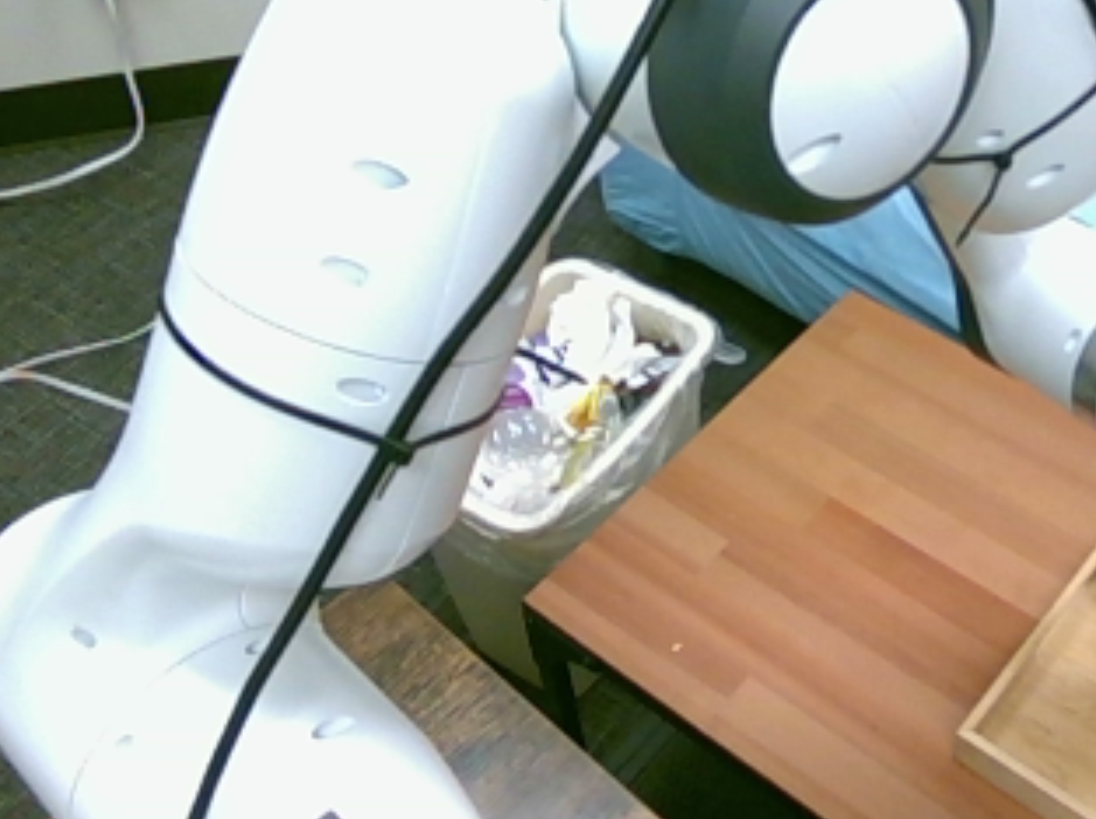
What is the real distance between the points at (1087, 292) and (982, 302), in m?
0.06
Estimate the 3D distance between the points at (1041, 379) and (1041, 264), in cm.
6.3
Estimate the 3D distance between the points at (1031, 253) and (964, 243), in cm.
6.0
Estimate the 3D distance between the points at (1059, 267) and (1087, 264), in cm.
1.5
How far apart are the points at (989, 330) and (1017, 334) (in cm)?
2.0
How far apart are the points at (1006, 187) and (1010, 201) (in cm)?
1.0
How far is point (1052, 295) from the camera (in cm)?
74.2
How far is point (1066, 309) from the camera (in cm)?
73.5
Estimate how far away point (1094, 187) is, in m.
0.55
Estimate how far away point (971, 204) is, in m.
0.57
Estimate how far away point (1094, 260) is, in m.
0.74
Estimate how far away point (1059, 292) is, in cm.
74.1
